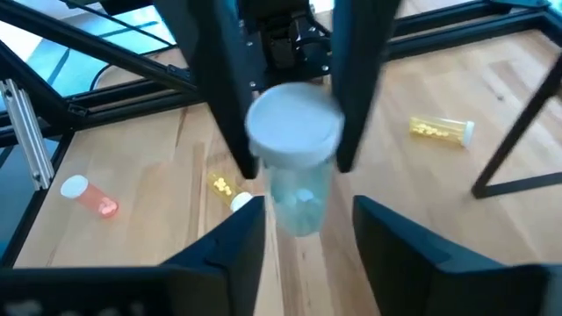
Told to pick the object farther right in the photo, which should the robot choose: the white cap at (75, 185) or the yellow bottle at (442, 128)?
the yellow bottle

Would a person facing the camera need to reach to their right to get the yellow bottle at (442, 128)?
no

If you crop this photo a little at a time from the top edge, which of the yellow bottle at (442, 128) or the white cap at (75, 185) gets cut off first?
the yellow bottle

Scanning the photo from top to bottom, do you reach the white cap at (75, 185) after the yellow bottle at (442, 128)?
yes

